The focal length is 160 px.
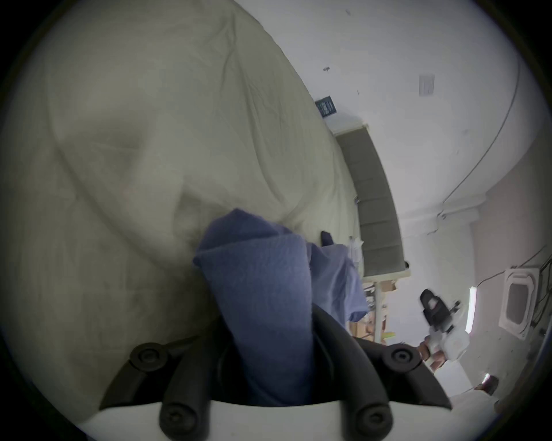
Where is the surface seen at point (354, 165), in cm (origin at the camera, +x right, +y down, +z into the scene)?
(57.8, -41.2, 106.6)

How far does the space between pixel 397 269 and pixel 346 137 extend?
3.466ft

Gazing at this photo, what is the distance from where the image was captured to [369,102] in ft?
2.96

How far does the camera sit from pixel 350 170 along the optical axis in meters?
1.07

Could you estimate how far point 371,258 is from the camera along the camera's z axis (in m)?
0.89

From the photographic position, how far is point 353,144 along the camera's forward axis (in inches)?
43.55

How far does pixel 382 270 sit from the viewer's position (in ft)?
2.75

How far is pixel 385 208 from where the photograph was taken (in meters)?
0.91

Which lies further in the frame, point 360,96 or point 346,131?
point 346,131

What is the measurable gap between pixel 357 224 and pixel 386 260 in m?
0.30

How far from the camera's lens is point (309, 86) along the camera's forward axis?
834 mm

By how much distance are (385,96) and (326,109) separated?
50.0 centimetres

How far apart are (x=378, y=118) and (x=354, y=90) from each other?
38.1 centimetres

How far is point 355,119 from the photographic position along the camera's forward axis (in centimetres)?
108.9

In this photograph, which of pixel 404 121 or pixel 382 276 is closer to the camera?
pixel 382 276

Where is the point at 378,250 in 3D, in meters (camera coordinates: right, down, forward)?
(0.638, 0.183, 0.878)

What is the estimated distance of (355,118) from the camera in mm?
1080

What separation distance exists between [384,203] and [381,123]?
0.80 m

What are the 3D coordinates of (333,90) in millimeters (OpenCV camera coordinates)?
(402, -911, 852)

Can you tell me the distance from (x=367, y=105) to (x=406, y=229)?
420.6 cm
